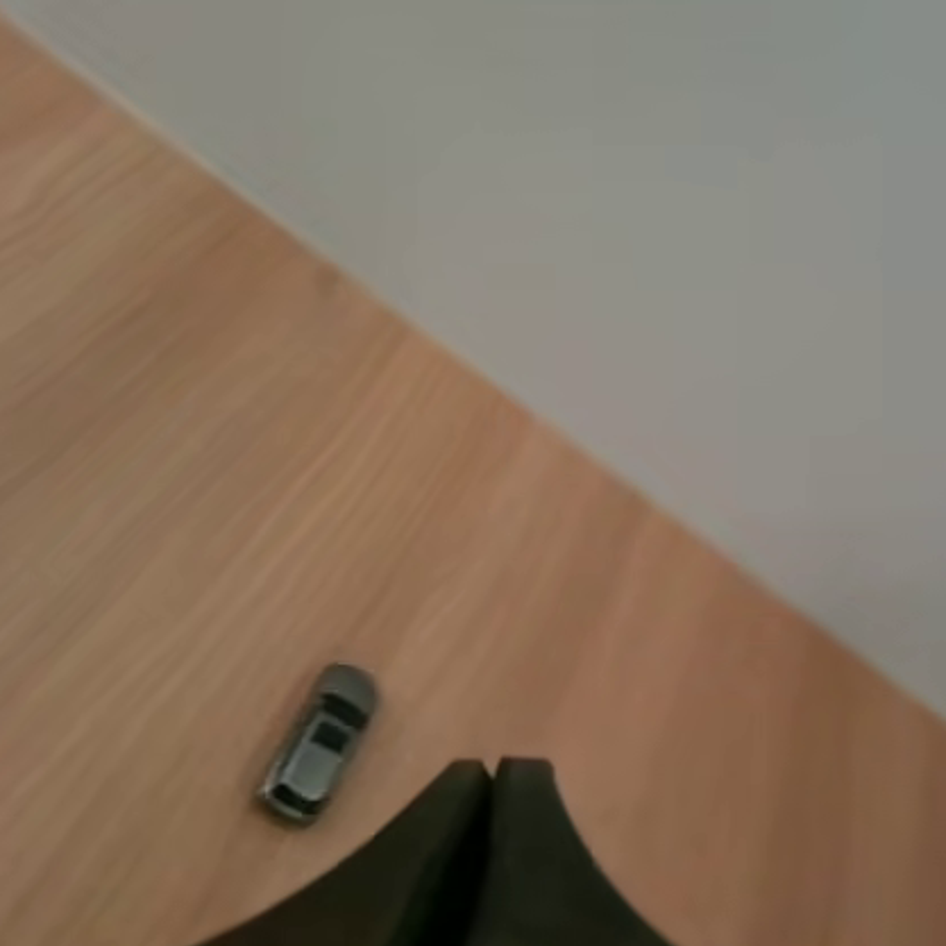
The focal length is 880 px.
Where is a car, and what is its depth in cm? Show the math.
Pixel: (327, 731)
Opposite edges: (282, 818), (358, 670)
Apparent size = sqrt((358 - 282)^2 + (818 - 670)^2) = 166 px
Physical size: about 6.5 cm
Distance from the camera = focal length * physical size / apparent size = 880 * 6.5 / 166 = 34.5 cm
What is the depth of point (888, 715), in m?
0.551
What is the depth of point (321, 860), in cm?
33.9
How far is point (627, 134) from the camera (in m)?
0.362
